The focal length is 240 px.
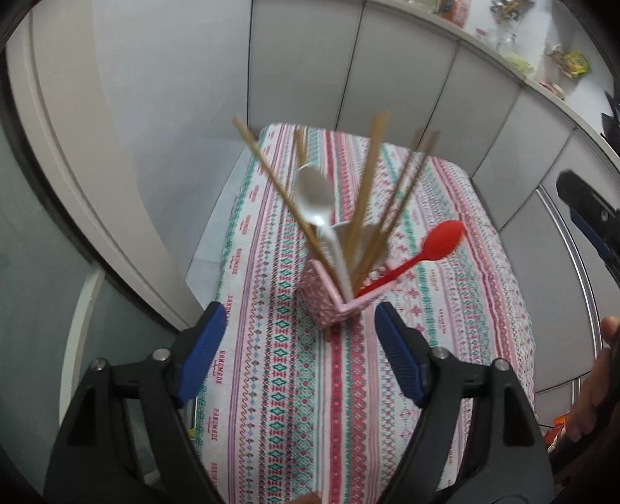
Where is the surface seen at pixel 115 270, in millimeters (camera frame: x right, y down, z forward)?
(-169, 22, 170)

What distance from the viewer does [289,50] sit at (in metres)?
0.670

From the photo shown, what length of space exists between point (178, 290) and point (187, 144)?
0.355 metres

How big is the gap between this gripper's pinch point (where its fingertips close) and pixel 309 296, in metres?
0.146

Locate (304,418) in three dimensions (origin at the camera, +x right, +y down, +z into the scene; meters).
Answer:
(0.005, 0.194, 0.218)

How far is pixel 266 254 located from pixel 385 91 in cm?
88.1

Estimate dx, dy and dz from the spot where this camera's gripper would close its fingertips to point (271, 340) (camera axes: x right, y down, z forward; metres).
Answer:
(-0.033, 0.076, 0.135)

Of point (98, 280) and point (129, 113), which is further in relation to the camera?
point (129, 113)

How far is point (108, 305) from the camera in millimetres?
177

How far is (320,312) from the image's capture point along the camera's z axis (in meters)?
0.258

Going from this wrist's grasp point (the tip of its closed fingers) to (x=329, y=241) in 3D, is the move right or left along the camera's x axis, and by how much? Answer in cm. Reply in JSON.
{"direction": "right", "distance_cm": 2.6}

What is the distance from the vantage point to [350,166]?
0.495 meters

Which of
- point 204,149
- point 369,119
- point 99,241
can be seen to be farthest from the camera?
point 369,119

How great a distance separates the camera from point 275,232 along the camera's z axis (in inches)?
14.28

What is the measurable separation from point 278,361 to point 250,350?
0.035m

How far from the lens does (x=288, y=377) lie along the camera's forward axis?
0.799 feet

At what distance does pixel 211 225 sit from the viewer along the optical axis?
0.725 meters

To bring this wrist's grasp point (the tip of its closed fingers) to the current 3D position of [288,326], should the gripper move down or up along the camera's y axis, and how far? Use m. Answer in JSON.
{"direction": "down", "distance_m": 0.063}

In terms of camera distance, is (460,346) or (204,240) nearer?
(460,346)

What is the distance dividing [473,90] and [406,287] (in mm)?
1021

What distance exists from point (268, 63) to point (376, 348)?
96.4 centimetres

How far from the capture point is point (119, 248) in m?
0.175

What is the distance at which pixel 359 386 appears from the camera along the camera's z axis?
9.70 inches

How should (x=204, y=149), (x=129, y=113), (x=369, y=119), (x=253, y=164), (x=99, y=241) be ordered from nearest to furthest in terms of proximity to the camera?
(x=99, y=241) → (x=129, y=113) → (x=253, y=164) → (x=204, y=149) → (x=369, y=119)

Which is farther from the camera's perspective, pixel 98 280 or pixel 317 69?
pixel 317 69

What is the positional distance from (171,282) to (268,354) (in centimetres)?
16.9

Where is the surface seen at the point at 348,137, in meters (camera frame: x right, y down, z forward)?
(0.126, -0.280, 0.563)
